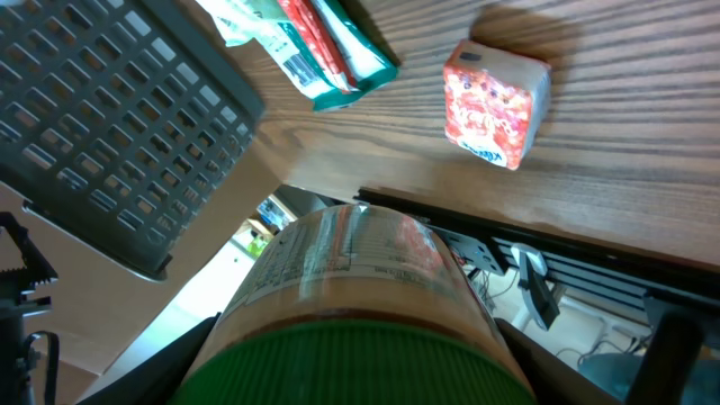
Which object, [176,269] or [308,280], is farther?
[176,269]

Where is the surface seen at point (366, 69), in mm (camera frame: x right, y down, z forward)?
(8, -104, 284)

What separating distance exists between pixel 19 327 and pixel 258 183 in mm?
592

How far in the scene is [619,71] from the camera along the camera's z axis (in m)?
0.17

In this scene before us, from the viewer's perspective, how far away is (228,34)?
301mm

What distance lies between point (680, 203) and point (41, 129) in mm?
544

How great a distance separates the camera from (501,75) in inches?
7.49

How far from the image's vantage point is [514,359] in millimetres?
73

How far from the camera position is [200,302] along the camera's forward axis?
243.6 cm

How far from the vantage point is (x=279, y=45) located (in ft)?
1.07

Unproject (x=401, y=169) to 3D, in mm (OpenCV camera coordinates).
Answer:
(51, -37, 416)

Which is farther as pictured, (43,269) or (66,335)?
(66,335)

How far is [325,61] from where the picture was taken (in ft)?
0.93

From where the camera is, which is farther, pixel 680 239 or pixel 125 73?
pixel 125 73

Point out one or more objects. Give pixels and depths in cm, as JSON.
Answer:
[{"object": "jar", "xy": [354, 282], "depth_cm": 7.1}]

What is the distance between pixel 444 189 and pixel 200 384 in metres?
0.35

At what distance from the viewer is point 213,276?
245.1 centimetres

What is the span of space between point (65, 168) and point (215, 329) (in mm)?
426
